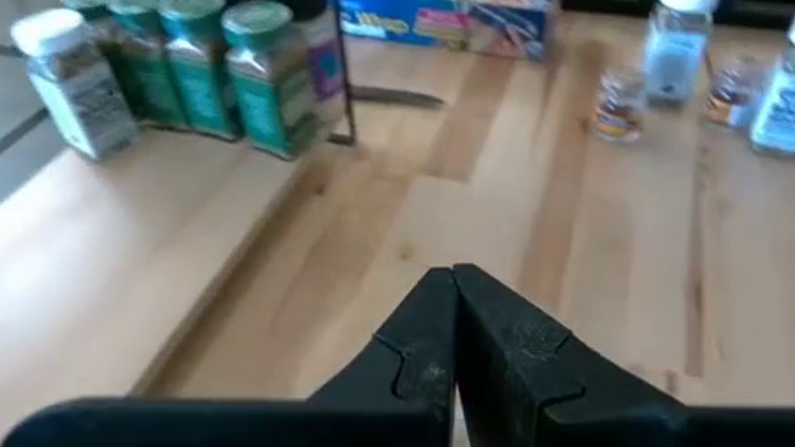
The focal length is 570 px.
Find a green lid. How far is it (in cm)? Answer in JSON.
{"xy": [258, 20], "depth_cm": 37.0}
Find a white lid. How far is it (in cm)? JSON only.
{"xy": [48, 32], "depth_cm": 38.0}
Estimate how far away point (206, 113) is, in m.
0.432
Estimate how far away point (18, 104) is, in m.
2.122
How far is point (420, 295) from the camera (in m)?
0.090
